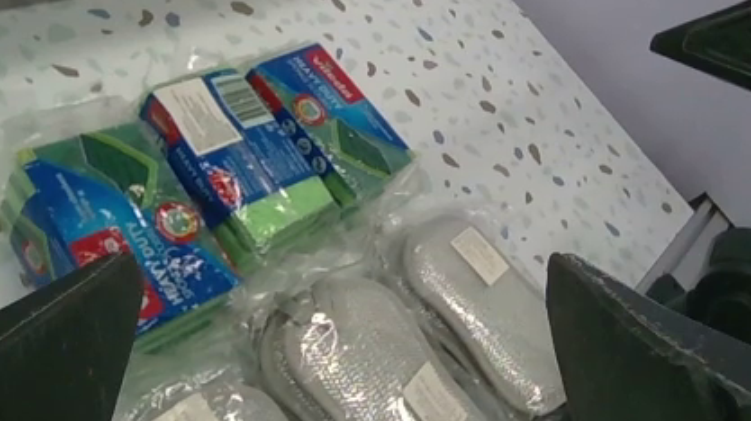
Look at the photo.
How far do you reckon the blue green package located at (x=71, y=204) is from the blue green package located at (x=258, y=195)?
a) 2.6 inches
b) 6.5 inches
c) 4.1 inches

c) 4.1 inches

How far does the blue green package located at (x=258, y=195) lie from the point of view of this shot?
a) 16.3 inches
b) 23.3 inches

a) 16.3 inches

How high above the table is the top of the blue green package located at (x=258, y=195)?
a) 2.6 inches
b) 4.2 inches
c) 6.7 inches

a) 2.6 inches

